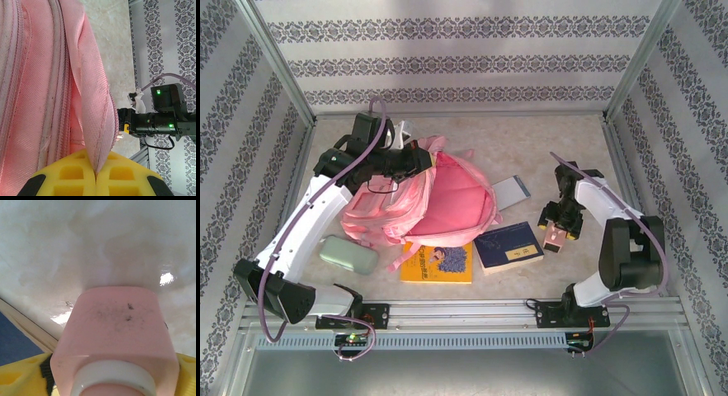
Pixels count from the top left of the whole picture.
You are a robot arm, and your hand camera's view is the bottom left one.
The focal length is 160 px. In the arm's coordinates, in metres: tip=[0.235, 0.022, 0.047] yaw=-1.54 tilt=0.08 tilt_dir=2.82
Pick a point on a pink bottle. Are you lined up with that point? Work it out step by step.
Pink bottle: at (113, 331)
Where the gripper would land: (111, 317)
Offset right in the picture ≈ 0.002 m
Offset up in the picture ≈ 0.029 m, ignoring height (the point only appears below the landing spot because of the viewpoint)
Picture right, in the arm's axes = (cos(yaw), sin(yaw)) = (cos(-1.54), sin(-1.54)) = (0.031, -1.000)
Picture up, in the arm's axes = (-sin(yaw), cos(yaw)) = (1.000, 0.031)
Move = offset right * picture right + offset up * picture up = 0.002 * (0.031, -1.000) + 0.029 * (1.000, 0.031) = (0.029, -0.001) m
Target = tip + move = (0.235, 0.022) + (0.029, -0.001) = (0.264, 0.021) m
Distance to move = sqrt(0.029^2 + (-0.001)^2) = 0.029 m
Lined up (within 0.02 m)? 0.029 >= 0.02, so no
